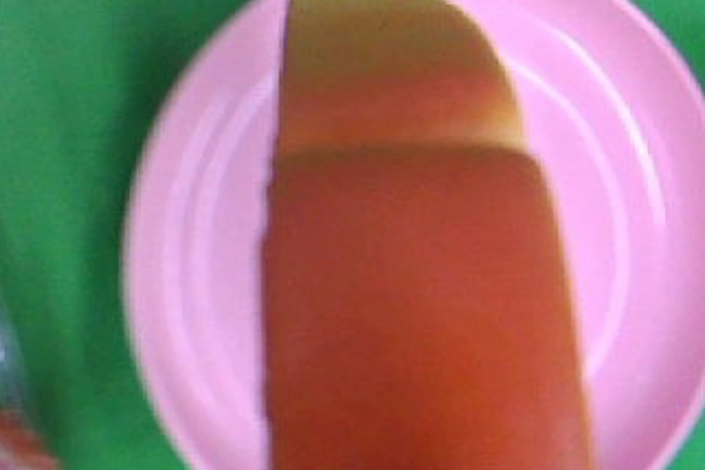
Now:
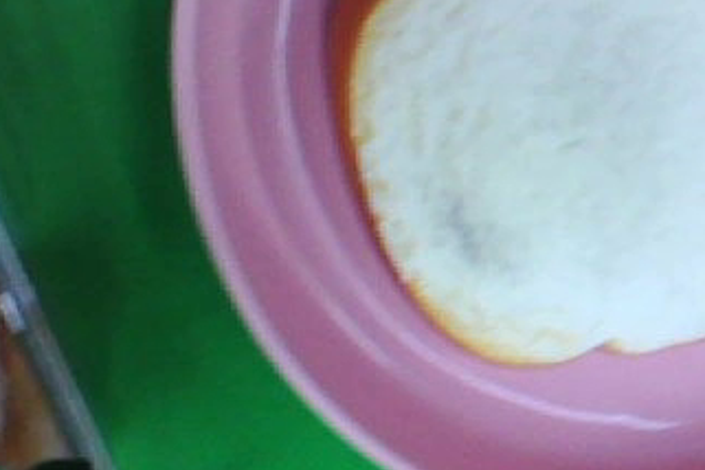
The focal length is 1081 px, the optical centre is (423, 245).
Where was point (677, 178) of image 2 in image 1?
hidden
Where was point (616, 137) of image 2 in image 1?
hidden
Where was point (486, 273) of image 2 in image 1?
hidden
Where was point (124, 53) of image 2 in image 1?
[81, 258]
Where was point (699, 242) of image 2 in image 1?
hidden
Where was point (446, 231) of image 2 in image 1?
hidden
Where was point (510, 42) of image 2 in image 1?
hidden
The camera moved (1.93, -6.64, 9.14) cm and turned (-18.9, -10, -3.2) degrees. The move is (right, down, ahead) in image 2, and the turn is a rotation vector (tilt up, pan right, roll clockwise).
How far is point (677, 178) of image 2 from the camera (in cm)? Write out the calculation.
In image 1: hidden, so can't triangulate
Estimated depth ≈ 22.5 cm
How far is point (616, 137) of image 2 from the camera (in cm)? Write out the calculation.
In image 1: hidden, so can't triangulate
Estimated depth ≈ 22.0 cm
